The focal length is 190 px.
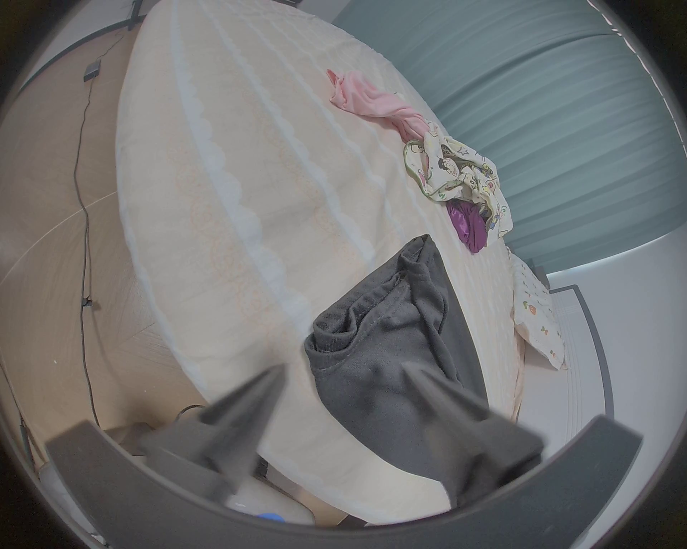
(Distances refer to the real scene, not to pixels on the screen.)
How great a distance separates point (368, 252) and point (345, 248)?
0.025 metres

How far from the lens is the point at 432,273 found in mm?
191

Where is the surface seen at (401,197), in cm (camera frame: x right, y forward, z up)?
(7.8, 22.9, 10.2)

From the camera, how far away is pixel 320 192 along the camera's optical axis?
14.6 centimetres

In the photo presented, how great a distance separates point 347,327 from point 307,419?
0.065m

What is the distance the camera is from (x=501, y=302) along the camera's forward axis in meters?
0.482

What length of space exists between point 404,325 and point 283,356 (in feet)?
0.340

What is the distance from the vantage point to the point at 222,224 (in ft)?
0.314

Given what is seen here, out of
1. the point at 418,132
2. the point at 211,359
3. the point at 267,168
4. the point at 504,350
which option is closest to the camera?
the point at 211,359

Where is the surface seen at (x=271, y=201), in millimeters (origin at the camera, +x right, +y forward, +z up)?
(-48, 118, 50)

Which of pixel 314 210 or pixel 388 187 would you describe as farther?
pixel 388 187

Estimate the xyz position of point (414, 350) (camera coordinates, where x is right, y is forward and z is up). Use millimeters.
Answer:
(65, 156, -69)

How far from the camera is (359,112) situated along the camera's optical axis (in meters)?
0.226

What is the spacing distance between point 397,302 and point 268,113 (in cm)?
21.0

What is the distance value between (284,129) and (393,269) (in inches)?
6.57

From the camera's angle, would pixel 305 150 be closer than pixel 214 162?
No

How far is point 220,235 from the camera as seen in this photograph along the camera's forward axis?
3.71 inches

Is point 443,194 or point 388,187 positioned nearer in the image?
point 388,187

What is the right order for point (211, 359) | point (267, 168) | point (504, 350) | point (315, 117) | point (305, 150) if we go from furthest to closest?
point (504, 350)
point (315, 117)
point (305, 150)
point (267, 168)
point (211, 359)

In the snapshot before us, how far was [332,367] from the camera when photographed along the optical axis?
0.356ft

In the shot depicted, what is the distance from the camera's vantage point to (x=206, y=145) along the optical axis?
0.311 ft

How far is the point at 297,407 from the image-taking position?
95mm

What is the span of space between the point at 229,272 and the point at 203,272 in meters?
0.014
